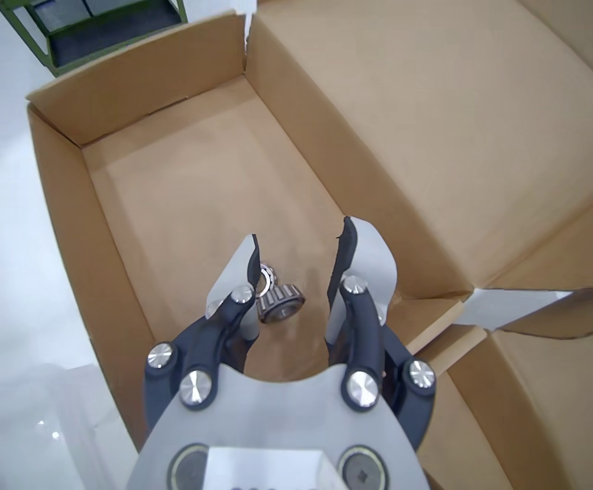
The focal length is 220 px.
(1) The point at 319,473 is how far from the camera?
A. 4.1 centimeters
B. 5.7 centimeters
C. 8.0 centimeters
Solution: A
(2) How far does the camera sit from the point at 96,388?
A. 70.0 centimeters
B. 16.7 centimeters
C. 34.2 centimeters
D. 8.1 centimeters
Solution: B
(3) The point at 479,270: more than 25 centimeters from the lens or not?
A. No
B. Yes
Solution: A
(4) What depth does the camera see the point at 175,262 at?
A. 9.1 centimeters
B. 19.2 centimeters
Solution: B
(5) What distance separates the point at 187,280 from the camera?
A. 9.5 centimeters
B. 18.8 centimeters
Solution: B
